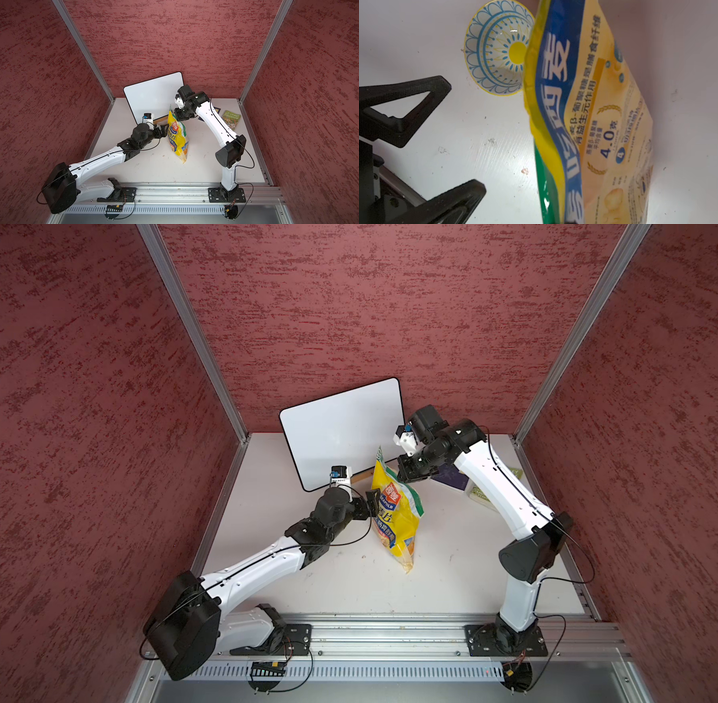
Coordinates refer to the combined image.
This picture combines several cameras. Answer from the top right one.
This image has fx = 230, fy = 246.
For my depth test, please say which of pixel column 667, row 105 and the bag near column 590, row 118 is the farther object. pixel column 667, row 105
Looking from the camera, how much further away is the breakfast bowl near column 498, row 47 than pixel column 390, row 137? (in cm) 15.4 centimeters
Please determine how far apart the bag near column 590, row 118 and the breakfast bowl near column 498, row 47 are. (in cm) 27.5 centimeters
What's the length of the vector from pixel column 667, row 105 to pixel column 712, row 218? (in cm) 14.5 centimeters
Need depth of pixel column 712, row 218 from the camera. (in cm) 27.7 centimeters
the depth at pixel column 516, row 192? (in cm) 39.2 centimeters
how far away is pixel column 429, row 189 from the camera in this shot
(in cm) 47.0 centimeters
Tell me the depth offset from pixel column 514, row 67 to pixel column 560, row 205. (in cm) -27.6 centimeters
